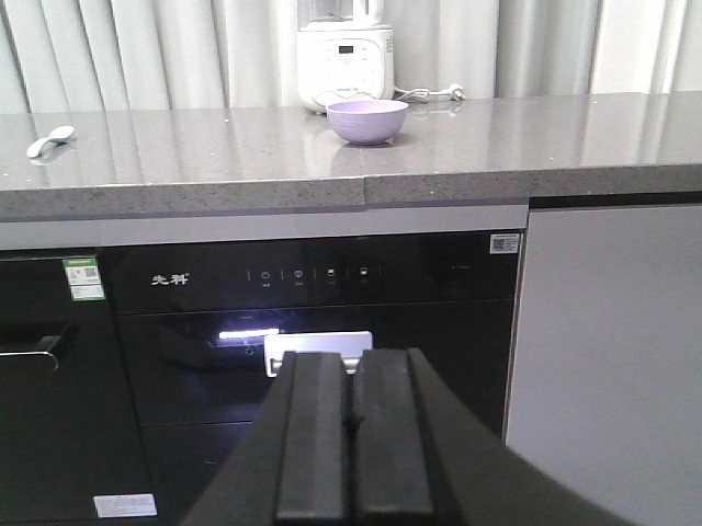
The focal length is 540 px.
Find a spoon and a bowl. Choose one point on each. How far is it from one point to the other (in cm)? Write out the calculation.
Spoon: pixel (59, 136), depth ≈ 95.7 cm
Bowl: pixel (359, 121), depth ≈ 83.7 cm
Gap in the image plane ≈ 52.2 cm
Depth gap = 95.7 - 83.7 = 12.0 cm
Straight-line distance = √(gap in the image plane² + depth gap²) = √(52.2² + 12.0²) = 53.6 cm
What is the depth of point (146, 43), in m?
1.255
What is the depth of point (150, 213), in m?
0.735
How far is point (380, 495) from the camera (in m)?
0.076
